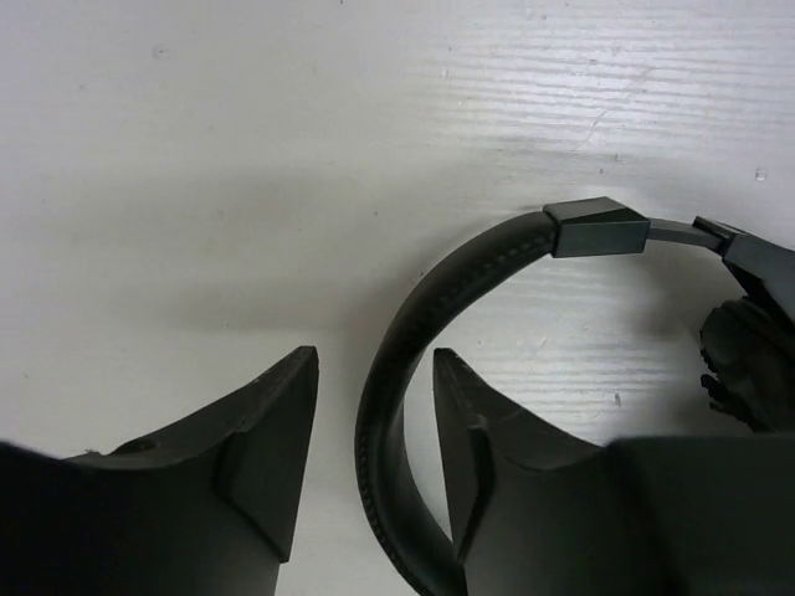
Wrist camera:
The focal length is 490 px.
- Tell me if the soft earcup at <745, 354> is further right than the fingers. (yes/no)
= Yes
- What distance separates the soft earcup at <745, 354> from the camera, in inches? Just the number.
= 6.2
